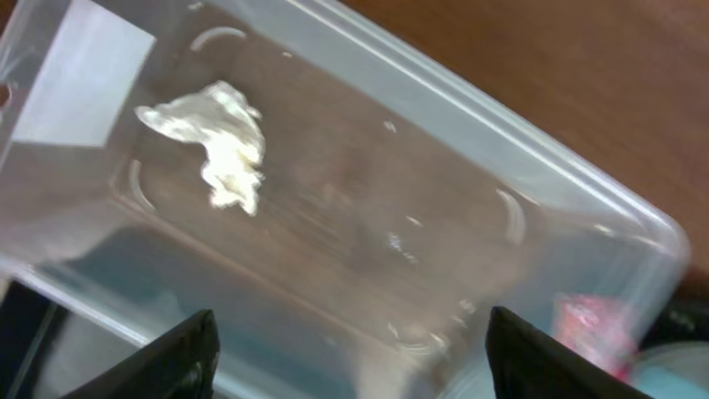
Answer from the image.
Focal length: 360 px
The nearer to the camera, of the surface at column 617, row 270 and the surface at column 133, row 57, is the surface at column 133, row 57.
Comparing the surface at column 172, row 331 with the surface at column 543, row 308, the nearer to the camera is the surface at column 172, row 331.
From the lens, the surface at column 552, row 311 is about 27.5 cm away.
